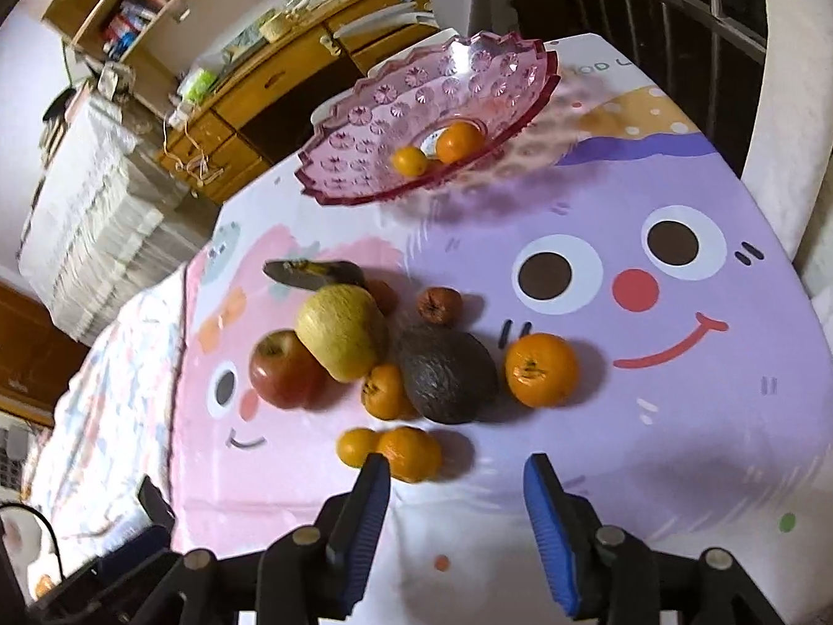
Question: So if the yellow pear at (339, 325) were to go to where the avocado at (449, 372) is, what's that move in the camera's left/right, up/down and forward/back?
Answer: 7.3 cm to the right / 3.0 cm down / 2.5 cm back

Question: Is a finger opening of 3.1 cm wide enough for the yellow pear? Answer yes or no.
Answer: no

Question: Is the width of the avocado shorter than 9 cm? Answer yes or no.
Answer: yes

